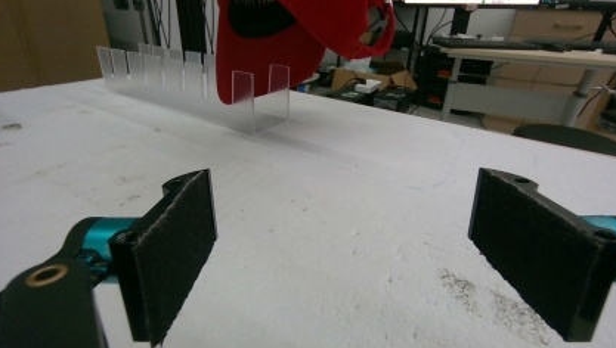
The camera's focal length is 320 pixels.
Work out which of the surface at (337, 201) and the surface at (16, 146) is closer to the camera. the surface at (337, 201)
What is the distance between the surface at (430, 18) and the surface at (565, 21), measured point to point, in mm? 1094 mm
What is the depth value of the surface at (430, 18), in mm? 2785 mm
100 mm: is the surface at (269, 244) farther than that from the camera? yes
